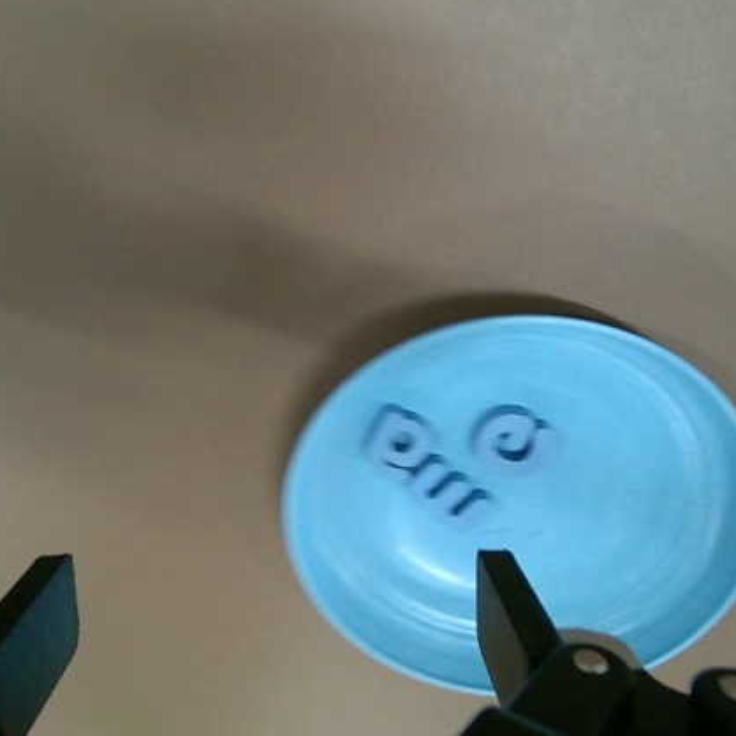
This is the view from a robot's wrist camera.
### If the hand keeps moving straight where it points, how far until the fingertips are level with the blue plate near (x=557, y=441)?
12.4 cm.

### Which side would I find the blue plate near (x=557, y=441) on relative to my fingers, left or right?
Right.

